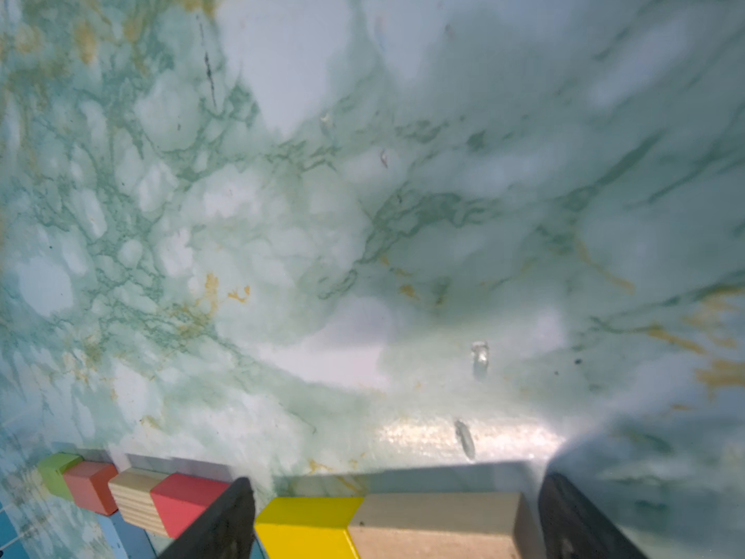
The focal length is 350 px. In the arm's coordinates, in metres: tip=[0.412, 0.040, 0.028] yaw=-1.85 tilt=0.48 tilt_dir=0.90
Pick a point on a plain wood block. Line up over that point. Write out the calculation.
Plain wood block: at (443, 554)
Going straight down, the gripper lands at: (420, 448)
Offset right in the picture ≈ 0.012 m
Offset up in the picture ≈ -0.021 m
Picture right, in the arm's axes = (cos(yaw), sin(yaw)) = (cos(-1.85), sin(-1.85)) = (-0.276, -0.961)
Picture up, in the arm's axes = (-sin(yaw), cos(yaw)) = (0.961, -0.276)
Move = offset right · picture right + offset up · picture up = 0.012 · (-0.276, -0.961) + (-0.021) · (0.961, -0.276) = (-0.023, -0.006) m
Target = tip + move = (0.412, 0.040) + (-0.023, -0.006) = (0.389, 0.034) m
Distance to move = √((-0.023)² + (-0.006)²) = 0.024 m
Lined up to begin with (within 0.02 m)? 0.024 ≥ 0.02, so no
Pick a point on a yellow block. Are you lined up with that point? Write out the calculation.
Yellow block: at (309, 545)
Going straight down, the gripper lands at: (420, 448)
Offset right in the picture ≈ -0.040 m
Offset up in the picture ≈ -0.046 m
Picture right, in the arm's axes = (cos(yaw), sin(yaw)) = (cos(-1.85), sin(-1.85)) = (-0.276, -0.961)
Picture up, in the arm's axes = (-sin(yaw), cos(yaw)) = (0.961, -0.276)
Move = offset right · picture right + offset up · picture up = -0.040 · (-0.276, -0.961) + (-0.046) · (0.961, -0.276) = (-0.033, 0.051) m
Target = tip + move = (0.412, 0.040) + (-0.033, 0.051) = (0.379, 0.091) m
Distance to move = √((-0.033)² + 0.051²) = 0.061 m
Lined up (within 0.02 m)? 0.061 ≥ 0.02, so no
